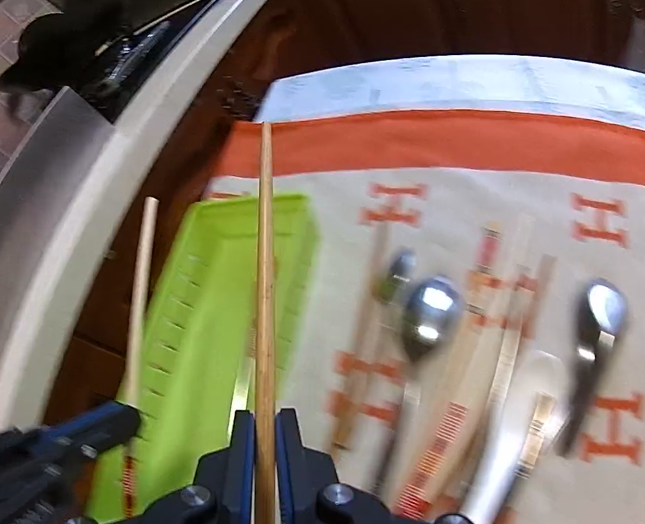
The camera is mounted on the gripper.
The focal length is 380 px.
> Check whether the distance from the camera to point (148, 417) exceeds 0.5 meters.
No.
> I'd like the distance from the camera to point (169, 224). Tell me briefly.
Maybe 0.448 meters.
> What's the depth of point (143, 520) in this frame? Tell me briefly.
0.058 meters, roughly.
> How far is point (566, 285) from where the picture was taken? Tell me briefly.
Close to 0.224 meters.
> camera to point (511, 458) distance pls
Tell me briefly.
Its depth is about 0.182 meters.
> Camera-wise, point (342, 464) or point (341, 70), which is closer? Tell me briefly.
I'd say point (342, 464).
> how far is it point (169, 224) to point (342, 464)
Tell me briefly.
About 0.358 meters, straight-line.
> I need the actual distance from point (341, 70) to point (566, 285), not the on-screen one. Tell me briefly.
The distance is about 0.376 meters.
